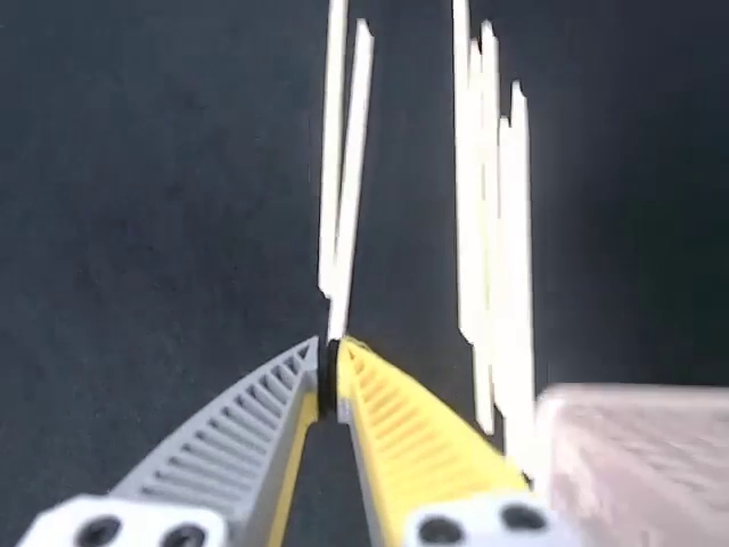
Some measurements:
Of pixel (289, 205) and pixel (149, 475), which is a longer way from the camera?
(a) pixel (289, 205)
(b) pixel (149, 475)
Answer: (a)
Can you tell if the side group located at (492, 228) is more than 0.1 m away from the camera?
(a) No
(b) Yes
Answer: (b)
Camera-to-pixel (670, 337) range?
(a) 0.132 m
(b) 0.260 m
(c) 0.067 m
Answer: (b)
